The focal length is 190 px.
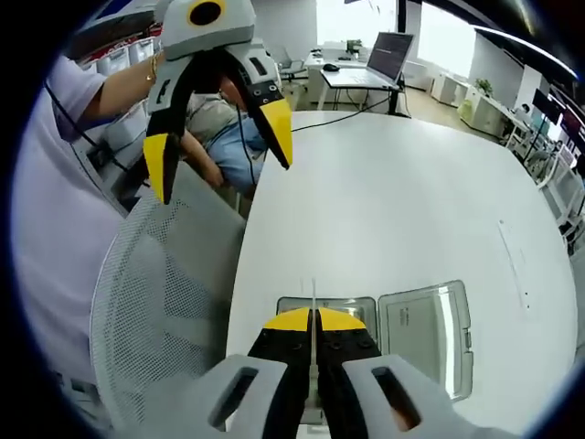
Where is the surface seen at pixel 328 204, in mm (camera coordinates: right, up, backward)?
(40, 33, -352)

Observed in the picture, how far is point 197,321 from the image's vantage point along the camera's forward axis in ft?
0.741

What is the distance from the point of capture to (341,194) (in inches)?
14.35

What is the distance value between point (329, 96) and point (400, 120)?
2033 millimetres

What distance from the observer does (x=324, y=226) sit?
12.77 inches

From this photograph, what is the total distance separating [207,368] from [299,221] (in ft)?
0.961

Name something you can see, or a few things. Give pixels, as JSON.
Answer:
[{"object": "thin clear plastic divider", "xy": [313, 296]}]

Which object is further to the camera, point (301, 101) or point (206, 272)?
point (301, 101)

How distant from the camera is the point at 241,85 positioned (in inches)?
4.51

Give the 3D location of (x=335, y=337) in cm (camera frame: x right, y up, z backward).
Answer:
(1.3, -5.4, -7.7)

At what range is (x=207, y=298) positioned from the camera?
0.253m

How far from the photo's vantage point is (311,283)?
268 mm

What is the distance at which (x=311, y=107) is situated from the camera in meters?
2.566

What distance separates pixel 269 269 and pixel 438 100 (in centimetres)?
476.8

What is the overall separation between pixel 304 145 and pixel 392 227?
0.300 m

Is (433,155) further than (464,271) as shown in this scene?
Yes

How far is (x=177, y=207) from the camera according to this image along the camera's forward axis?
23.0 cm

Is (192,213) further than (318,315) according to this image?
Yes
